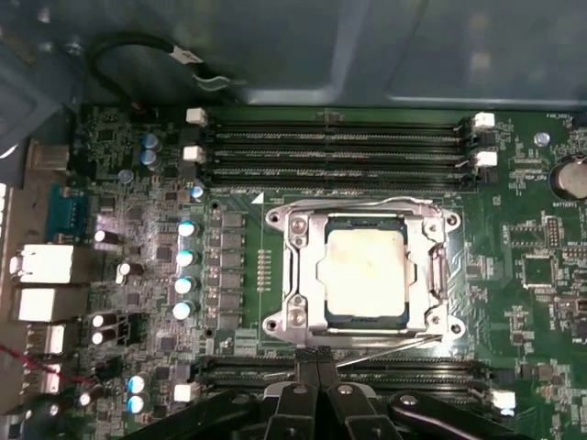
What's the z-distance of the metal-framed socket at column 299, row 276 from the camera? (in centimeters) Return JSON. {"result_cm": 18.5}
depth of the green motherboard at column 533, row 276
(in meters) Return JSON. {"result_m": 0.189}
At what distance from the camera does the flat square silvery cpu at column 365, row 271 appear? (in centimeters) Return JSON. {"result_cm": 18.1}
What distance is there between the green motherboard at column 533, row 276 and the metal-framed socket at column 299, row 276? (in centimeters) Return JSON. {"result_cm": 12.3}
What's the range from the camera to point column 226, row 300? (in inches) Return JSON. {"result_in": 7.1}
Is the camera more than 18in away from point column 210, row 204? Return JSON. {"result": false}
